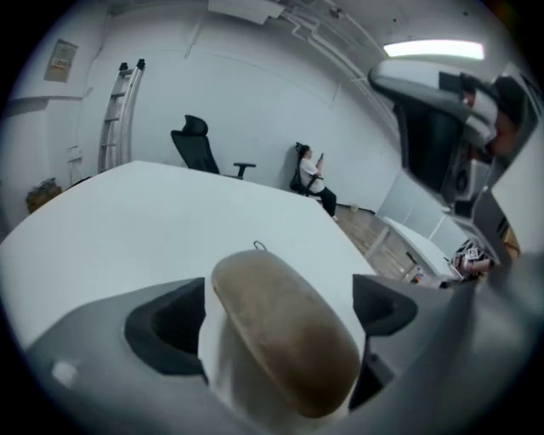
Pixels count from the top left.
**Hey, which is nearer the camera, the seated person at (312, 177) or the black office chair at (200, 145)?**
black office chair

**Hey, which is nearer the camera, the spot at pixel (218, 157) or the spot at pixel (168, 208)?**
spot at pixel (168, 208)

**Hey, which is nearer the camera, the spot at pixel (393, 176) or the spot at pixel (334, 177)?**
spot at pixel (334, 177)

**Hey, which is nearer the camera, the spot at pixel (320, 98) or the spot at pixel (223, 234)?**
spot at pixel (223, 234)

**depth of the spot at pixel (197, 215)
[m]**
0.23

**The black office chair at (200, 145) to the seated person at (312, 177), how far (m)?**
1.53

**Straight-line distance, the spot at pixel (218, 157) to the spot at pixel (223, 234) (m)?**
1.96

